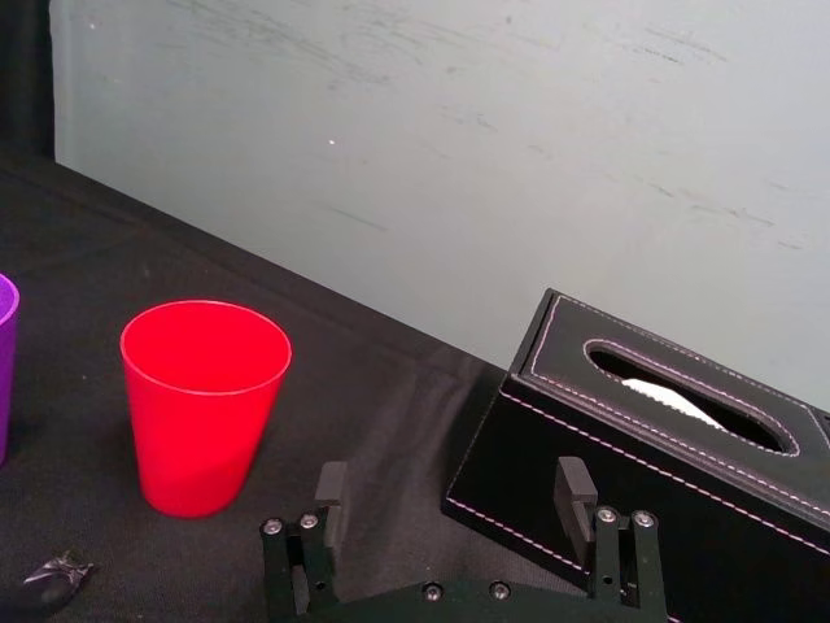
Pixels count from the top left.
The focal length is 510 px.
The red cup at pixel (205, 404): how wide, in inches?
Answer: Just about 2.2 inches.
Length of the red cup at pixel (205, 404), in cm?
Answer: Best guess, 9.2 centimeters.
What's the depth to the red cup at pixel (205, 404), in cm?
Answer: 18.1 centimeters.
